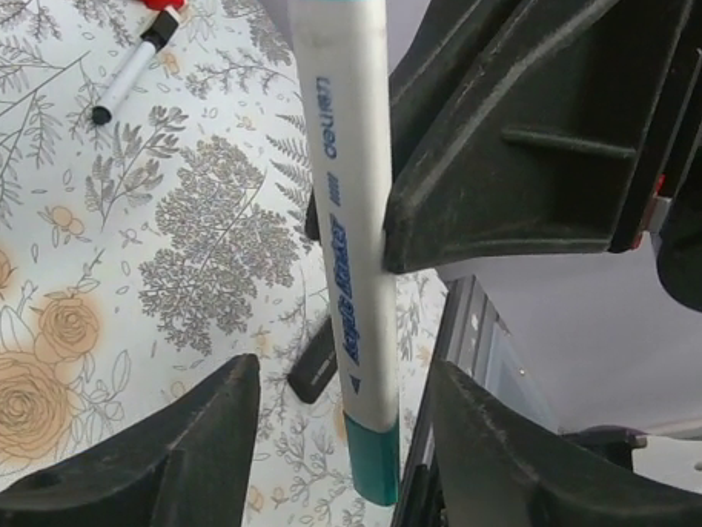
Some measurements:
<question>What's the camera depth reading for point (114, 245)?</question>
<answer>About 29.3 cm.</answer>
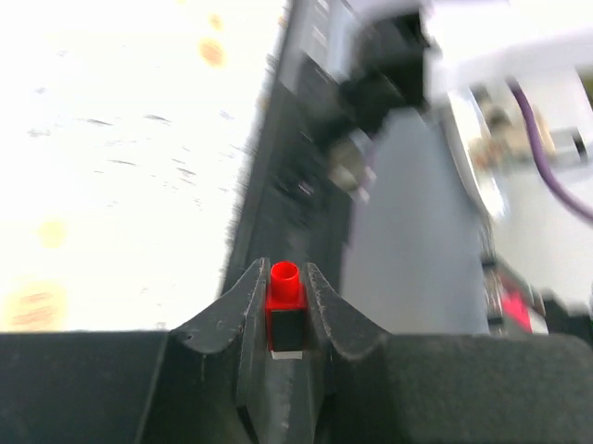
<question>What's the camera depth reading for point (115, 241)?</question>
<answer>About 23.3 cm.</answer>
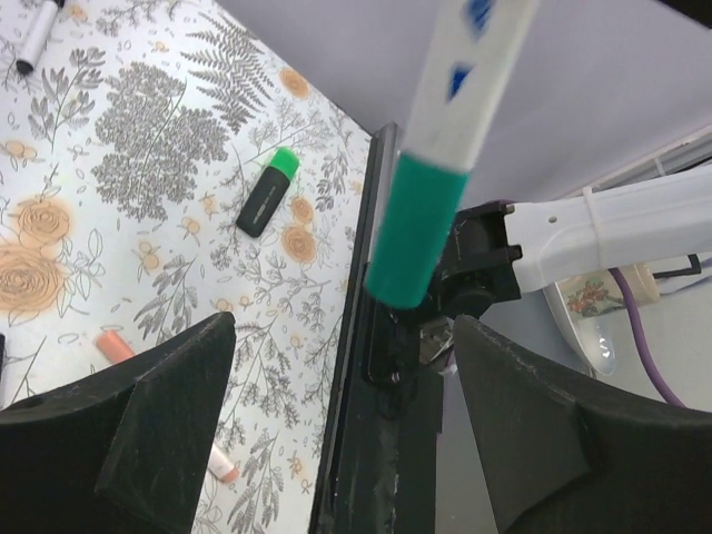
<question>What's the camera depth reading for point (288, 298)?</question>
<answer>About 37.8 cm.</answer>
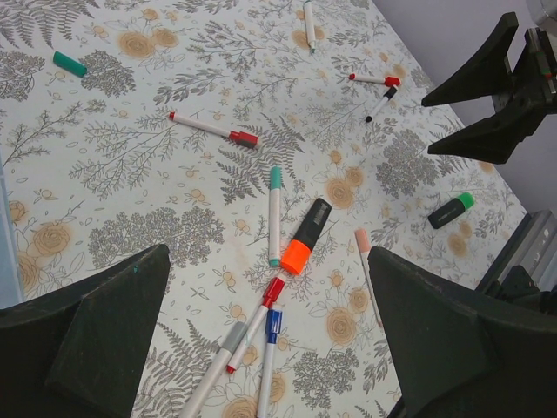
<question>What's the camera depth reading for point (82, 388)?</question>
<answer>About 8.2 cm.</answer>
